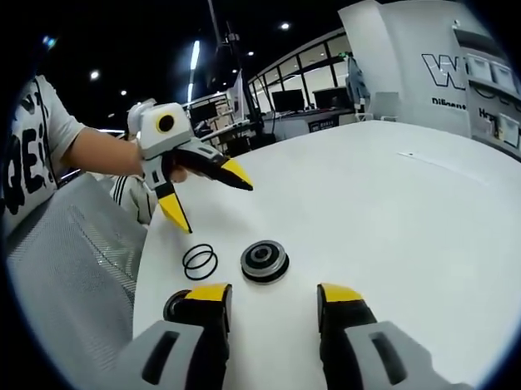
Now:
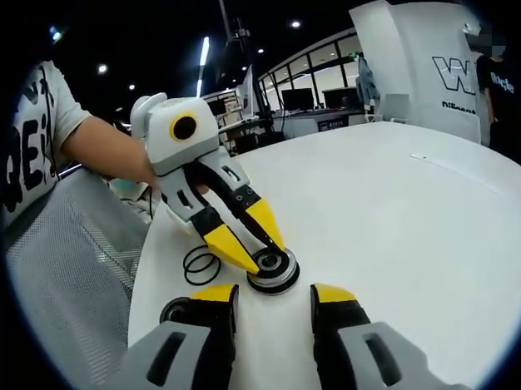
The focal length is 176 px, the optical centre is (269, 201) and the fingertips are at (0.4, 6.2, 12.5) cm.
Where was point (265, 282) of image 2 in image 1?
[258, 272]
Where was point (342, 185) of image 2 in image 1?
[332, 184]
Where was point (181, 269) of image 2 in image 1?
[180, 266]
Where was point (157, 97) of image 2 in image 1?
[148, 102]
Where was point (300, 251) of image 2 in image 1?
[290, 246]
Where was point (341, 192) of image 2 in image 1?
[331, 191]
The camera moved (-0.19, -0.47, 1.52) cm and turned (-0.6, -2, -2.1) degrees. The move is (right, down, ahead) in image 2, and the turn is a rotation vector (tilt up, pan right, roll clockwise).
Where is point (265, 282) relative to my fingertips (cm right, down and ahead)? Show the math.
Same point in image 1: (258, 272)
Lens distortion: too large to triangulate
Depth ≈ 12.3 cm
Right of the camera ≈ -0.3 cm
Down from the camera ≈ 6.1 cm
Offset = (right, down, depth) - fingertips = (-0.3, 6.1, 12.3) - (0.4, 6.2, 12.5) = (-0.7, -0.1, -0.2) cm
Would the fingertips close on that exact spot? yes
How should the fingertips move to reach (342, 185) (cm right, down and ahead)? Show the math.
Same point in image 1: (332, 184)
Lens distortion: small
With the camera's turn undone = (332, 184) rotated by (0.6, 2, 2.1) degrees = (340, 184)
Disparity in x = 340 - 342 = -2 px, too small to triangulate
Depth ≈ 26.1 cm
Right of the camera ≈ 11.5 cm
Down from the camera ≈ -2.7 cm
Offset = (right, down, depth) - fingertips = (11.5, -2.7, 26.1) - (0.4, 6.2, 12.5) = (11.1, -8.9, 13.6) cm
Would the fingertips close on that exact spot? no
